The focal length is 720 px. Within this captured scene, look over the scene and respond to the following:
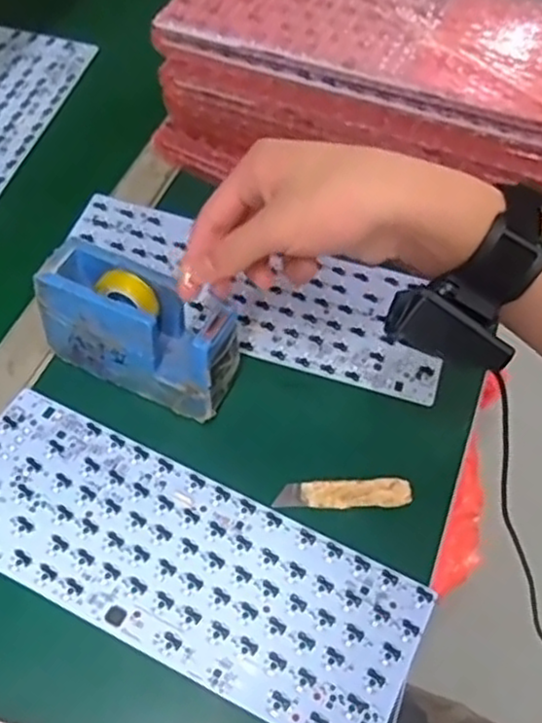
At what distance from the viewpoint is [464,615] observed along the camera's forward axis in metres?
1.12

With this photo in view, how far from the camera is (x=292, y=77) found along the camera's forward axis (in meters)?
0.54

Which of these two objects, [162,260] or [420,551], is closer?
[420,551]

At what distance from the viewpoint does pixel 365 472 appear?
0.49 meters

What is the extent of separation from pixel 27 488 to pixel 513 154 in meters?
0.39

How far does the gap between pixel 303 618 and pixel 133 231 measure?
348 millimetres

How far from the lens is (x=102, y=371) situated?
0.50 metres

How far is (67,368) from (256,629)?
0.23 m

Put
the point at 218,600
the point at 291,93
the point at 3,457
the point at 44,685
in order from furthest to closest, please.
1. the point at 291,93
2. the point at 3,457
3. the point at 218,600
4. the point at 44,685

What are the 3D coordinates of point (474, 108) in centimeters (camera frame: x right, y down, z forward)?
(13.1, -16.0, 50.4)

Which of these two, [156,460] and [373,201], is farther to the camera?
[156,460]

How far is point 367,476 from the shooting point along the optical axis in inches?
19.19

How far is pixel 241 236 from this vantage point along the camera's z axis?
0.42 metres

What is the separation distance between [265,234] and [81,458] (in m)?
0.19

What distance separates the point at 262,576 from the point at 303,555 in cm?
3.0

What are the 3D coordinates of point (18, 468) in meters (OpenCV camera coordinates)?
(-0.167, 0.071, 0.460)

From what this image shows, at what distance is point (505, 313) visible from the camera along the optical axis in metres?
0.42

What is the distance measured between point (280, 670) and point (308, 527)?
94mm

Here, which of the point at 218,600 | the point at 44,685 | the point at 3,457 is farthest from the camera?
the point at 3,457

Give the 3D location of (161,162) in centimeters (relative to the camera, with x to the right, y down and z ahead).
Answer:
(-9.9, -17.1, 66.4)

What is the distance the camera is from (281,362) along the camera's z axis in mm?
537

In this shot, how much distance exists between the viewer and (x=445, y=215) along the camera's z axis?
1.274ft

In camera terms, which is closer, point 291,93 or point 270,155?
point 270,155
